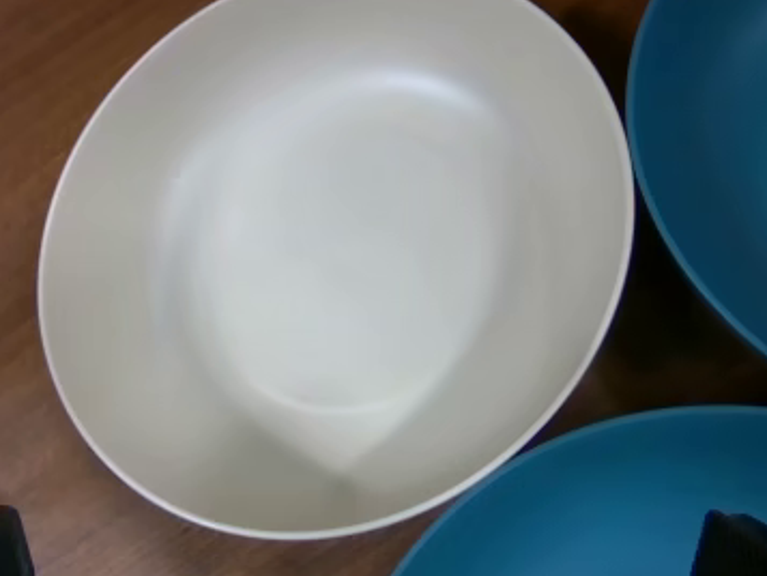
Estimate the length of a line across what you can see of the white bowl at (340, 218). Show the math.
Real size ≈ 20.2 cm
Edges: (113, 470), (557, 26)
Size in the image = √((557 − 113)² + (470 − 26)²) = 628 px
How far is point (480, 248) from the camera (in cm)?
25.7
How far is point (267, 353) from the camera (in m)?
0.266
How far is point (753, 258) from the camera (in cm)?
22.6
